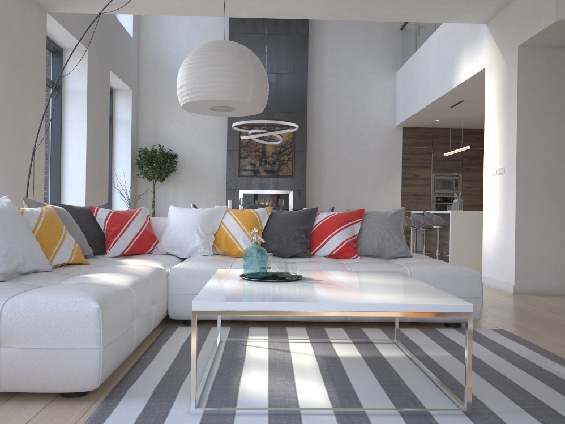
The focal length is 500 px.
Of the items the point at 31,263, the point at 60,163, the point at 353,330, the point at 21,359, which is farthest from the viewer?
the point at 60,163

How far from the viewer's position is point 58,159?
22.5 feet

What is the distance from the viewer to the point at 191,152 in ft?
31.9

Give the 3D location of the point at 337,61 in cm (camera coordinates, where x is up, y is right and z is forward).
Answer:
(293, 108, 981)

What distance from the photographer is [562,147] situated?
5.07 m

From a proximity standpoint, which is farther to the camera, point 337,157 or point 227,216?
point 337,157

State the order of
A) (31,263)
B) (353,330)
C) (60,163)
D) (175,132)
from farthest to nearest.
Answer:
(175,132) → (60,163) → (353,330) → (31,263)

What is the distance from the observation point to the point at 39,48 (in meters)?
5.46

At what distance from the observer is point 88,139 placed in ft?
23.0

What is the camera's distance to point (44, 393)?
214cm

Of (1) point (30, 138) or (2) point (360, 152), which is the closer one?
(1) point (30, 138)

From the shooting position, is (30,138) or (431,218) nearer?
(30,138)

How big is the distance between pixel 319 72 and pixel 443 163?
3.02 metres

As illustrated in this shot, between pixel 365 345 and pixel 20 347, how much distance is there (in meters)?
1.84

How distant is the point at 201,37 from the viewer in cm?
972

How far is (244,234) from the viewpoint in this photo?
399 cm

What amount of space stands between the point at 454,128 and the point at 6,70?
7908mm

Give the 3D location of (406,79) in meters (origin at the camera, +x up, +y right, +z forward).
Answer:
(2.40, 2.24, 9.10)

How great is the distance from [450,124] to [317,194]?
9.28 ft

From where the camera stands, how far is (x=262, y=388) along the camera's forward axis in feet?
7.29

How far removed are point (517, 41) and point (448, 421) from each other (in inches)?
174

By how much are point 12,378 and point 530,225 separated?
4.73 m

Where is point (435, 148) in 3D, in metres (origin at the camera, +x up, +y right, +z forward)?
(1.26, 3.00, 9.88)
